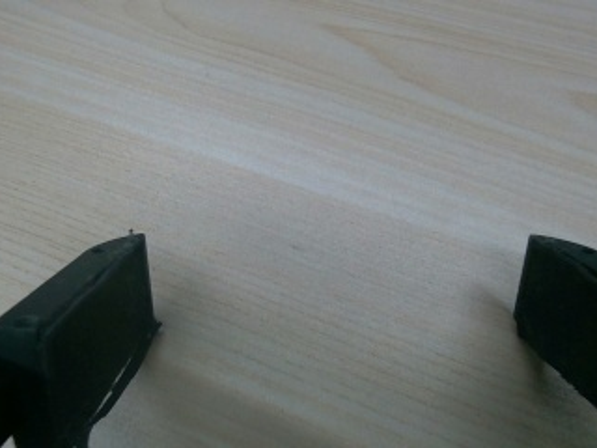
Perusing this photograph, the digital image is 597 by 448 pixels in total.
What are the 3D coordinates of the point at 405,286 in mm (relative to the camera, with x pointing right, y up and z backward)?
(27, -16, -104)

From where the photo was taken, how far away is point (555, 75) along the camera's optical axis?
139 millimetres

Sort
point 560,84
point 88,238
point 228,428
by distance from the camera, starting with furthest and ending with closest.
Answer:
point 560,84 → point 88,238 → point 228,428

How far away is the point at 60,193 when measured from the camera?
117 mm

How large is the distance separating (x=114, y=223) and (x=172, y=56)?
67mm

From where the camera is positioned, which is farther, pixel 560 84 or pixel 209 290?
pixel 560 84

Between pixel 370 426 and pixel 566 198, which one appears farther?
pixel 566 198

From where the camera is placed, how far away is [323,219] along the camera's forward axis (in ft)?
0.372

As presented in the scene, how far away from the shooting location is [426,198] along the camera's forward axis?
11.6 cm

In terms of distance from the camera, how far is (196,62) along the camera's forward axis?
0.142 meters

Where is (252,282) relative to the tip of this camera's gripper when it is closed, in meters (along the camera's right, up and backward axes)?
(-0.020, -0.009, 0.008)

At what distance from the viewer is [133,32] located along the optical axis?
0.150 m

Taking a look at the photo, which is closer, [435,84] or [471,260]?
[471,260]

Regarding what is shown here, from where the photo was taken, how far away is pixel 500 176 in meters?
0.120

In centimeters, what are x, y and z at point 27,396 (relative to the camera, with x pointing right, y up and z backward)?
(-3.7, -2.3, -5.4)

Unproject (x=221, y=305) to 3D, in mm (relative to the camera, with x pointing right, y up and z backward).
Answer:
(-20, -20, -102)

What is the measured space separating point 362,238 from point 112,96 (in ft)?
0.315

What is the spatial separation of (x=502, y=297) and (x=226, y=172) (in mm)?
83

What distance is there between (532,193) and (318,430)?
0.088 meters

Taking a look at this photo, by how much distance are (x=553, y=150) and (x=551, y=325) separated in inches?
2.76

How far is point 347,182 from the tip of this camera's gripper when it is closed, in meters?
0.021

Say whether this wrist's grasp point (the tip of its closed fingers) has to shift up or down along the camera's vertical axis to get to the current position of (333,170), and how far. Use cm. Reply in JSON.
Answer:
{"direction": "up", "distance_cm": 2.2}

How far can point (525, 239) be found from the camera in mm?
110

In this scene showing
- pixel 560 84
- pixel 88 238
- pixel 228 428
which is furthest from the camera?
pixel 560 84

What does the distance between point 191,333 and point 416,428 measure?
56 millimetres

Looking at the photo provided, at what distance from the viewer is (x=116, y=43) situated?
147 mm

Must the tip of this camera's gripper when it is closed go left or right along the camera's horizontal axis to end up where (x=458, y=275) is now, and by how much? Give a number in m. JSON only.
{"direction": "right", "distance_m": 0.033}
